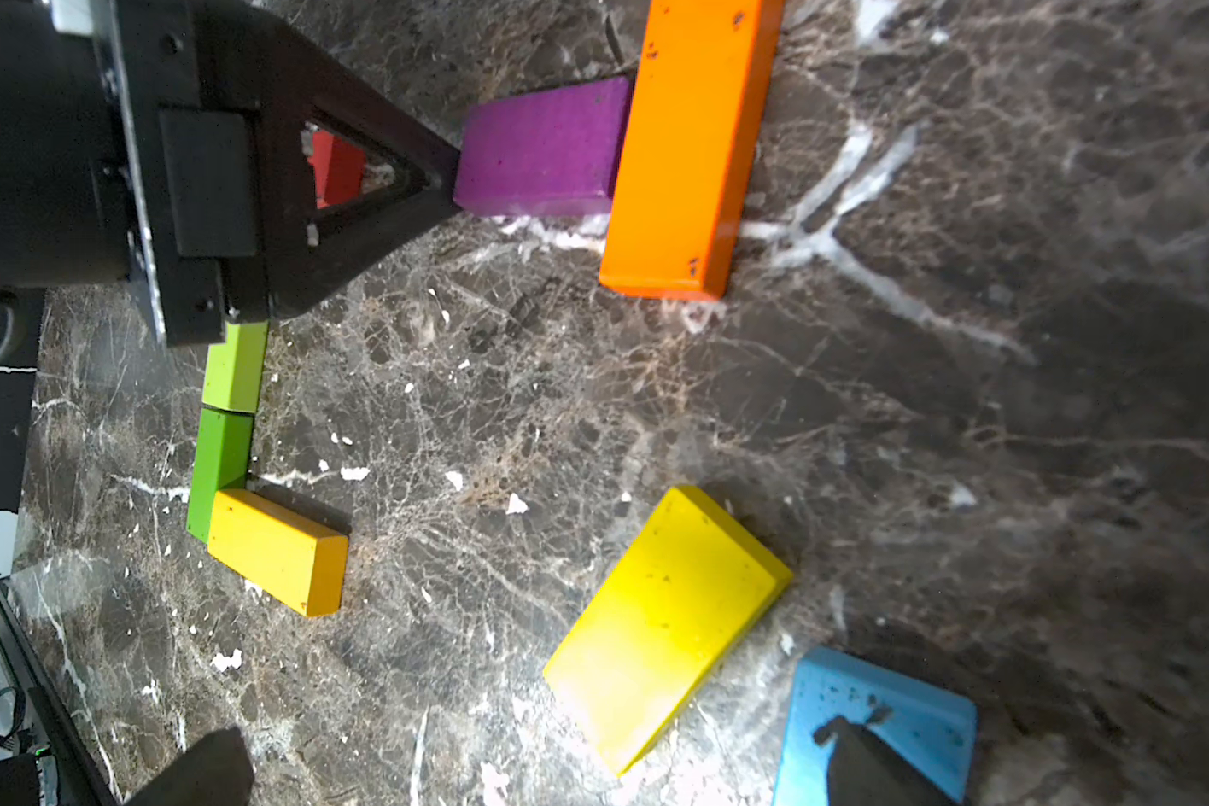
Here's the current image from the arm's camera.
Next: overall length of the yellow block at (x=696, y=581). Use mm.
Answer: 62
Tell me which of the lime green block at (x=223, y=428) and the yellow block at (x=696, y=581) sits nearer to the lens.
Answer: yellow block
